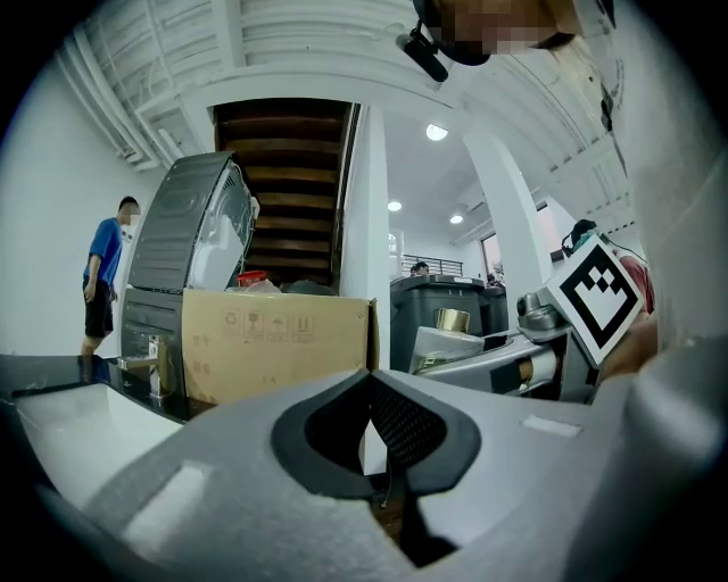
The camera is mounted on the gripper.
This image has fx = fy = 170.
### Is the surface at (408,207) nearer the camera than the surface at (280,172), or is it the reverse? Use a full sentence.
Between the surface at (408,207) and the surface at (280,172), the one more in the foreground is the surface at (280,172).

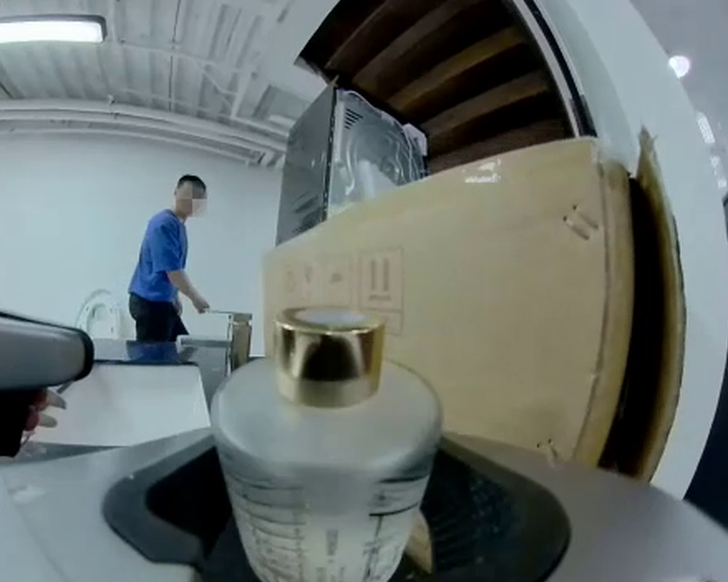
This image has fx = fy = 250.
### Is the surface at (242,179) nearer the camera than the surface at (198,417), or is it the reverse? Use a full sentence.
Between the surface at (242,179) and the surface at (198,417), the one more in the foreground is the surface at (198,417).

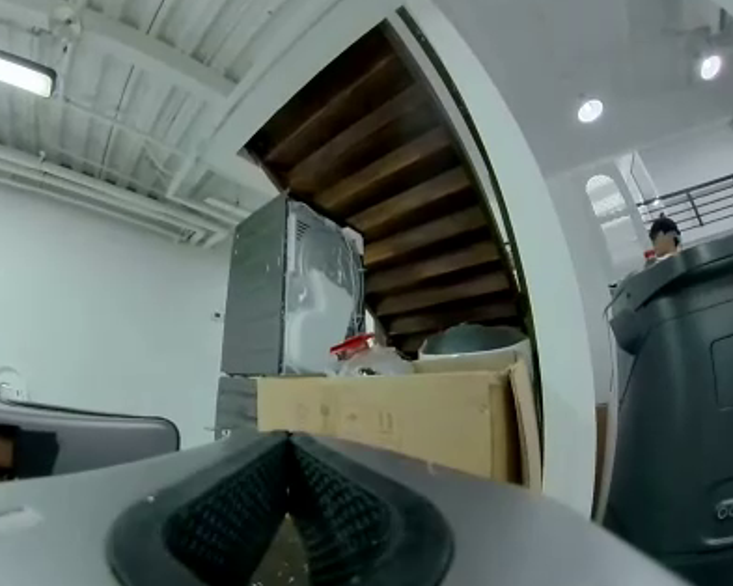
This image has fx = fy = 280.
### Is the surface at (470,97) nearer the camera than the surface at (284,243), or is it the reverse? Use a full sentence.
Between the surface at (470,97) and the surface at (284,243), the one more in the foreground is the surface at (470,97).

